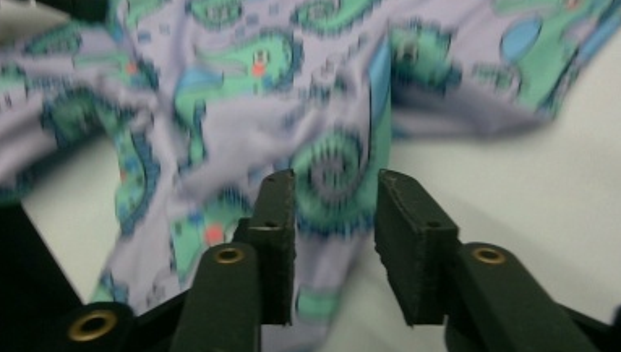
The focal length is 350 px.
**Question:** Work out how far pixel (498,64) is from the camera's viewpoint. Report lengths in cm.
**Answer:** approx. 17.0 centimeters

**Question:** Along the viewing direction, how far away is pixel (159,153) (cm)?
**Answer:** approx. 16.9 centimeters

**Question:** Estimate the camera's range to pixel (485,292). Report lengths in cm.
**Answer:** approx. 5.6 centimeters

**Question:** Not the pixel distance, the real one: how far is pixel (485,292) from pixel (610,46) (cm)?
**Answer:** approx. 17.9 centimeters

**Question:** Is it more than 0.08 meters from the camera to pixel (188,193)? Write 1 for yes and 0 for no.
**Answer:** 1

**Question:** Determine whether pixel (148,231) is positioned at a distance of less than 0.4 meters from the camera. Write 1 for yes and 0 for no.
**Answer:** 1

